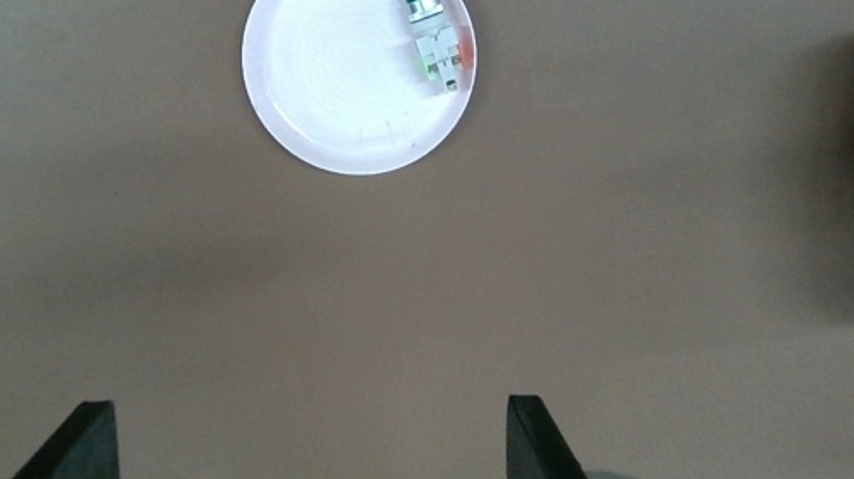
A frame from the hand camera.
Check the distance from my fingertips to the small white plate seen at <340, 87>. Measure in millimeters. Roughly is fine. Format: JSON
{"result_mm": 396}
